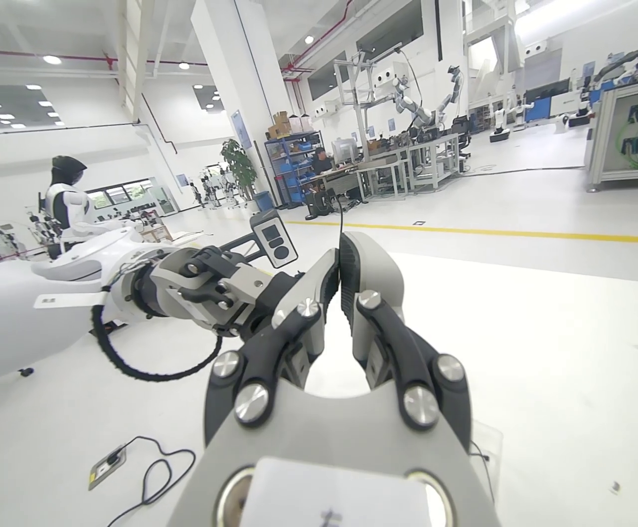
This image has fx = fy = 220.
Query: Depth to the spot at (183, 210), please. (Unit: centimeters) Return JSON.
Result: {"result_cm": 621.5}
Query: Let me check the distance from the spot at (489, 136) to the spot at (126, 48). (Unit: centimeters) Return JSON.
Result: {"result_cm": 896.5}
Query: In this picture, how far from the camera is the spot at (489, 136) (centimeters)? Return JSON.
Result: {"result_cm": 575.6}
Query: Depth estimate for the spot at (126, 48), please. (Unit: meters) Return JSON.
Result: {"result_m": 5.063}
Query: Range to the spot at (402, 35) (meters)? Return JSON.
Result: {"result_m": 5.339}
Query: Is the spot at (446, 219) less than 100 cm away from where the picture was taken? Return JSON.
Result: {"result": false}
